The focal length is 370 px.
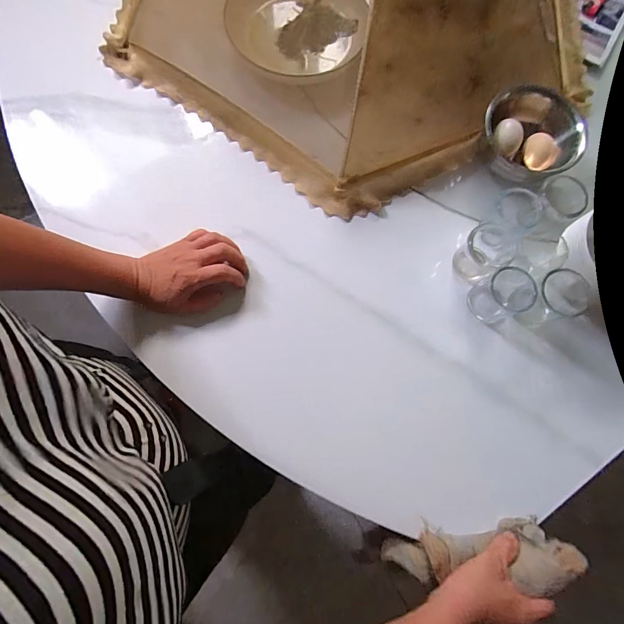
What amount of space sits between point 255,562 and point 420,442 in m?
0.97

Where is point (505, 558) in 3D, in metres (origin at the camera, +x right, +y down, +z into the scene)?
(0.200, 0.254, 0.381)

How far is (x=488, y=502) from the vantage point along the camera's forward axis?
16.77 inches

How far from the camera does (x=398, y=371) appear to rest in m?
0.46

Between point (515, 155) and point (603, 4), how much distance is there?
393 millimetres

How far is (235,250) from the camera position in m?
0.45

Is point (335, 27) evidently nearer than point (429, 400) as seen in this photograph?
No

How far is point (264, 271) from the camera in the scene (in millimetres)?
478

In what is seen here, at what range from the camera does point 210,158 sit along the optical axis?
524 mm

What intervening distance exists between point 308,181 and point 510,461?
1.437ft

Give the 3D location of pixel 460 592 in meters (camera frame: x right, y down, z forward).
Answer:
(0.140, 0.265, 0.349)

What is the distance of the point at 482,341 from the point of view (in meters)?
0.47

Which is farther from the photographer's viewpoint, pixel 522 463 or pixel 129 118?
pixel 129 118

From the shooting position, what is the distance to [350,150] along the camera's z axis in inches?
18.35

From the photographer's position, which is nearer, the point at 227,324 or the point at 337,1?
the point at 227,324

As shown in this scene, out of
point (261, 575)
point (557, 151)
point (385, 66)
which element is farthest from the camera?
point (261, 575)

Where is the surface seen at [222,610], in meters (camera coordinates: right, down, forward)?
(-0.253, 0.845, 1.046)

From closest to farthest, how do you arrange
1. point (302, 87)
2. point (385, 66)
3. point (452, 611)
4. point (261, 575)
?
1. point (452, 611)
2. point (385, 66)
3. point (302, 87)
4. point (261, 575)

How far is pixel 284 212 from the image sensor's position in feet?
1.65

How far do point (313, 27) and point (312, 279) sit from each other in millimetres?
399

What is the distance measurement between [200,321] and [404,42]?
41.3 cm

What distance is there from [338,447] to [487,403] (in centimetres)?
19.6

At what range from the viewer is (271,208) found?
1.653ft
